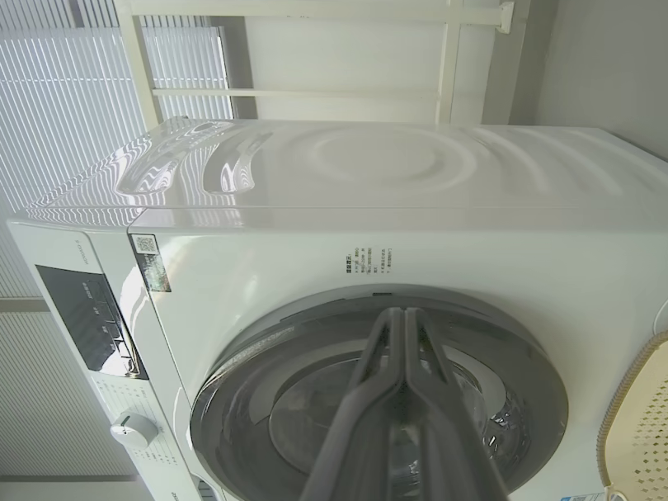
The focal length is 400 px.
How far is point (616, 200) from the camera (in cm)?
48.2
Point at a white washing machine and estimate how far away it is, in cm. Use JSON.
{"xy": [223, 253], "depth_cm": 40.2}
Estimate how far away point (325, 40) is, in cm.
114.3
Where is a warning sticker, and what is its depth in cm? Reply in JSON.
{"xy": [369, 260], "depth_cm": 41.9}
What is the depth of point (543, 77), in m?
1.05
